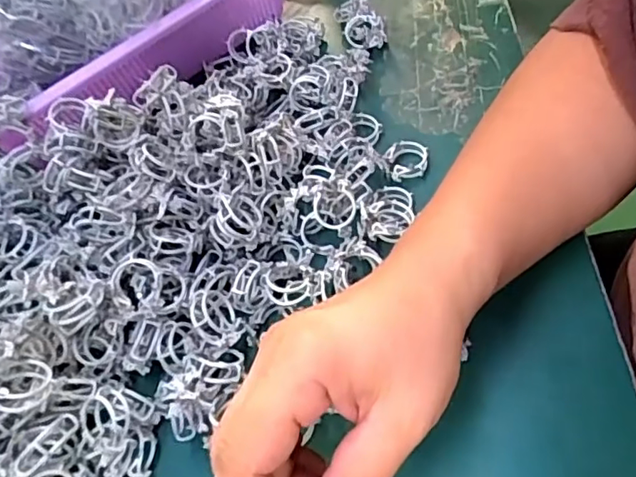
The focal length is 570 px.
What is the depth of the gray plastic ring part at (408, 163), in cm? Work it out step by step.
Endpoints: (383, 156), (428, 156)
True span: about 2.9 cm
Apparent span = 428 - 383 = 45 px
Depth = focal length * true span / apparent span = 570 * 2.9 / 45 = 36.7 cm
